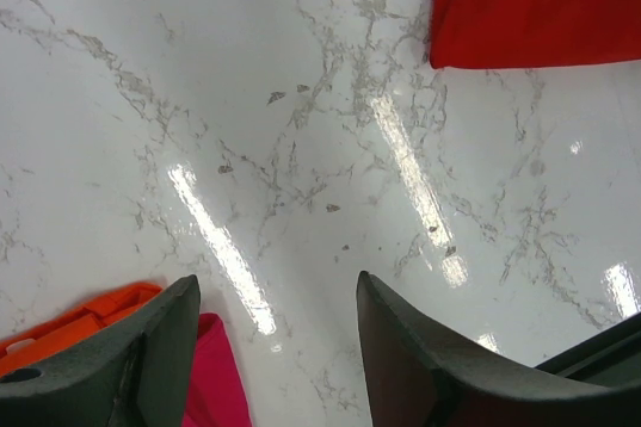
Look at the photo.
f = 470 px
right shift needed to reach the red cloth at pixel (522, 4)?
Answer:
yes
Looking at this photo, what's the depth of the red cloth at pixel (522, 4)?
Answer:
324 mm
